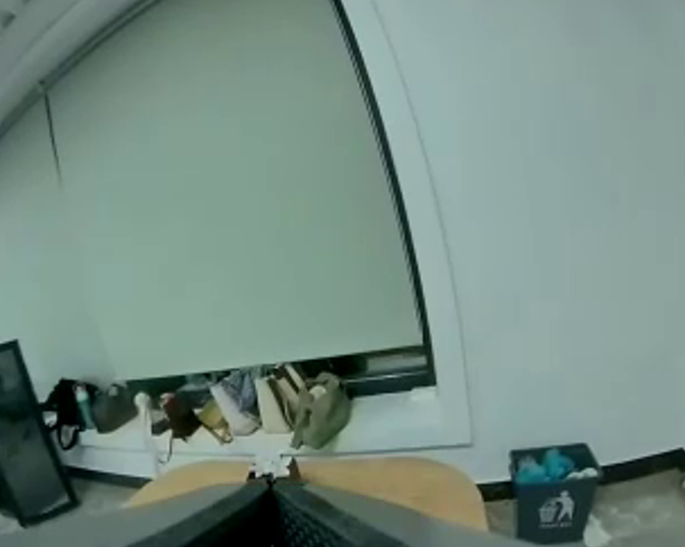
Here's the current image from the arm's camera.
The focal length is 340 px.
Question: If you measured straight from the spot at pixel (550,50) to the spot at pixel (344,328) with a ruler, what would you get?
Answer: ~125.6 cm

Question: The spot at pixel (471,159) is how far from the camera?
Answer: ~107.8 cm

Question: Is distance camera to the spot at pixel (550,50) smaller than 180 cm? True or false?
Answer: True

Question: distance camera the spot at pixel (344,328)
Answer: ~140.5 cm

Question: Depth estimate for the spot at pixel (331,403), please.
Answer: ~123.8 cm

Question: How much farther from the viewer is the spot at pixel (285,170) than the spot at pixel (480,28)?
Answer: ~36.4 cm

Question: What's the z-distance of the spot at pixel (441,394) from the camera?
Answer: ~116.1 cm

